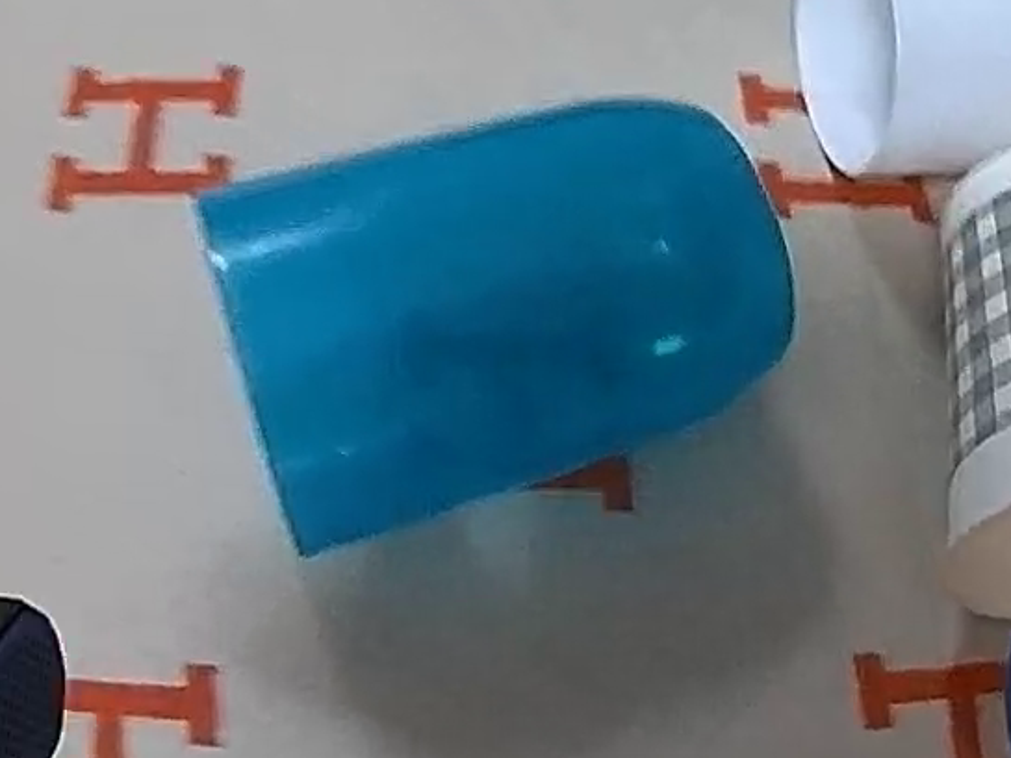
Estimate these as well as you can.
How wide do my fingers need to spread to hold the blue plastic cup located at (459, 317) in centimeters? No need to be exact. approx. 7 cm
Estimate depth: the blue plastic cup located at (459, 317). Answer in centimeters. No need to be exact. approx. 19 cm
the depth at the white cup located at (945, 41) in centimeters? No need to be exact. approx. 23 cm
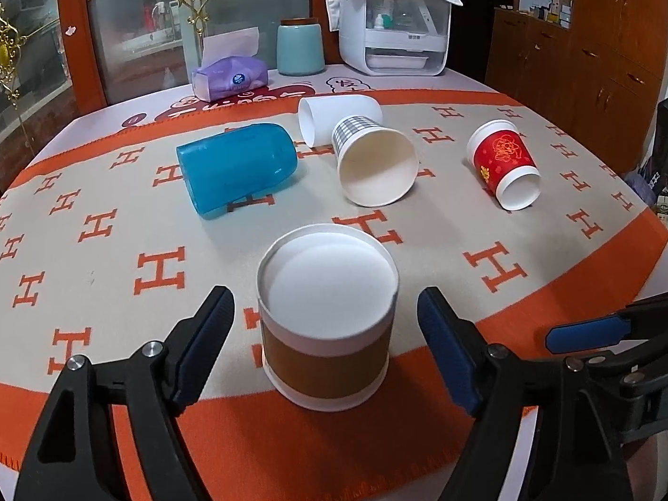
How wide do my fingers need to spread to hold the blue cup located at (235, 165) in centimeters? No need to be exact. approx. 6 cm
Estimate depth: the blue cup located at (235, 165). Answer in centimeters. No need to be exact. approx. 24 cm
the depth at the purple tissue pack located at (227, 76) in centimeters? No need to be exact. approx. 49 cm
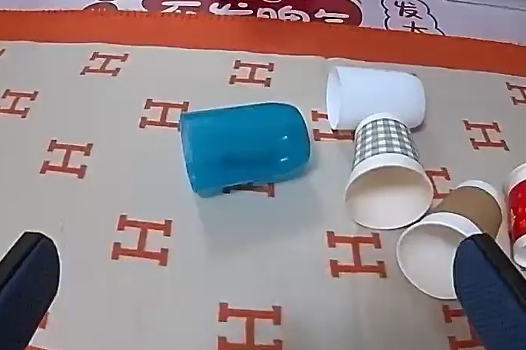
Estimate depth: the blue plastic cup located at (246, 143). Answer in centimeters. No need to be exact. approx. 38 cm
